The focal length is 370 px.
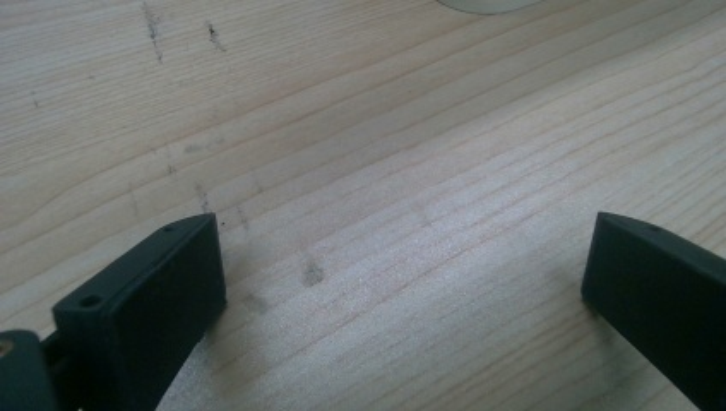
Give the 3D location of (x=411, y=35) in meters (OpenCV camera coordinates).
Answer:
(0.021, -0.073, 0.159)

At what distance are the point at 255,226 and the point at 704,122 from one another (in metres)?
0.17

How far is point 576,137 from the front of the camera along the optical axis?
0.14 meters

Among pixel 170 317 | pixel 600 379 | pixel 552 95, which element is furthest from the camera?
pixel 552 95

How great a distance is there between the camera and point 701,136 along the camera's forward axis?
137mm

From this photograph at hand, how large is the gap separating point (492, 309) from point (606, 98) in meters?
0.10

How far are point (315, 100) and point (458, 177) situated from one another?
0.06 metres

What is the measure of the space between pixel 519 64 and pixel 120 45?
16.6cm

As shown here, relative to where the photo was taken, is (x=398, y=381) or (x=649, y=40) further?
(x=649, y=40)

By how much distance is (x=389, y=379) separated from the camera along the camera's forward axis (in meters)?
0.10

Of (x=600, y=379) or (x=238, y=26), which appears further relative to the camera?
(x=238, y=26)

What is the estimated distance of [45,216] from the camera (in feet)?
0.40

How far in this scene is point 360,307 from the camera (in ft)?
0.36

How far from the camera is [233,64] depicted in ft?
0.49

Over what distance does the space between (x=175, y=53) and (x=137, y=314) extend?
0.420 feet

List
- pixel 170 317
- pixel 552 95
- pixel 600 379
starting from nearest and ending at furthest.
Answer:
pixel 170 317 → pixel 600 379 → pixel 552 95

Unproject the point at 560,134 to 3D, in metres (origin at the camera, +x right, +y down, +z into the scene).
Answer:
(0.074, -0.027, 0.138)

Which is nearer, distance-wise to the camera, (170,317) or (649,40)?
(170,317)

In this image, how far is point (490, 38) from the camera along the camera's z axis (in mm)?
159

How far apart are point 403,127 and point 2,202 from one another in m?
0.14

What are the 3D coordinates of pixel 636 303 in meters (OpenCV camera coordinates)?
(0.060, 0.022, 0.081)

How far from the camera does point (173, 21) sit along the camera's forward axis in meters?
0.16

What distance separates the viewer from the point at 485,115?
0.464 ft
